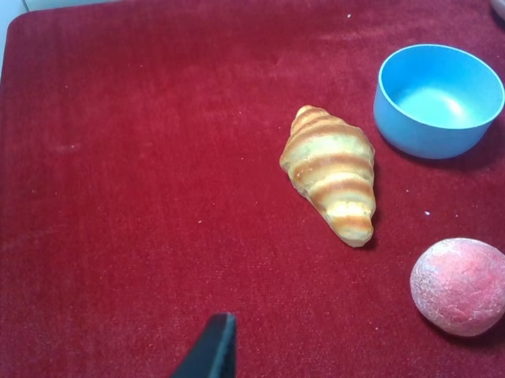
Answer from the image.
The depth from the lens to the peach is 30.8 cm.
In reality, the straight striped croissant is 7.1 cm wide.
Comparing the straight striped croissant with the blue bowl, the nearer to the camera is the straight striped croissant.
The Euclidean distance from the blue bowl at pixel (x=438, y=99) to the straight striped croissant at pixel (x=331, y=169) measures 18.0 cm.
